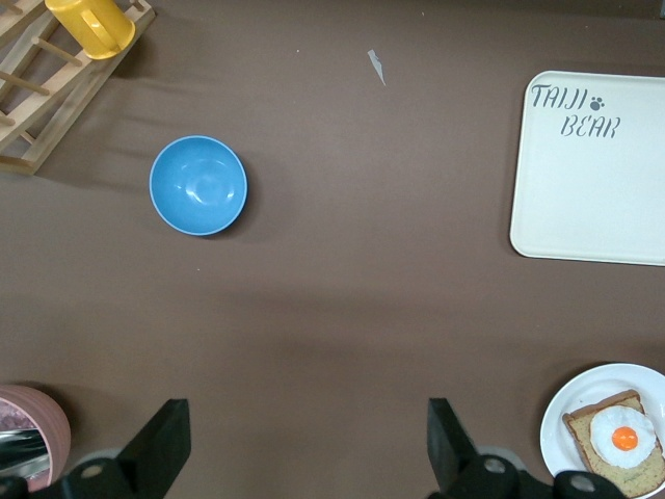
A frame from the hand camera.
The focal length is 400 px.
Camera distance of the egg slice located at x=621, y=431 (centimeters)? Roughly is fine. 58 cm
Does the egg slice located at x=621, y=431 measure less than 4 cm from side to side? no
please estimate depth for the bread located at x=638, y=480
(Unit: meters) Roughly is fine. 0.60 m
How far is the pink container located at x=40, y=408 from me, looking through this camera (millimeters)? 581 mm
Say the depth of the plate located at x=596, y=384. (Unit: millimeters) 598 mm
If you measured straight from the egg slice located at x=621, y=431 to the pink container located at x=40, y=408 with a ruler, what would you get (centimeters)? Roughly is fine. 85 cm
